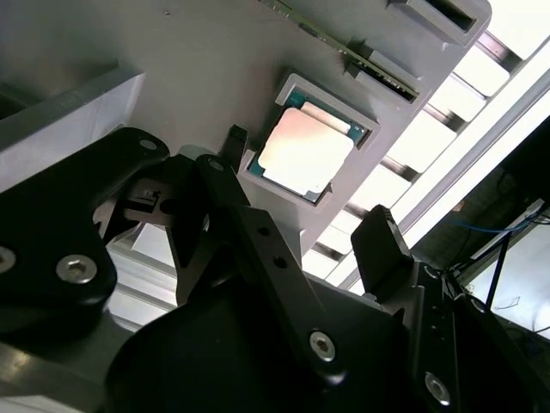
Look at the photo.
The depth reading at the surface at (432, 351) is 0.077 m.
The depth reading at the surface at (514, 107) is 0.194 m.
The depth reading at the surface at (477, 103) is 0.194 m.
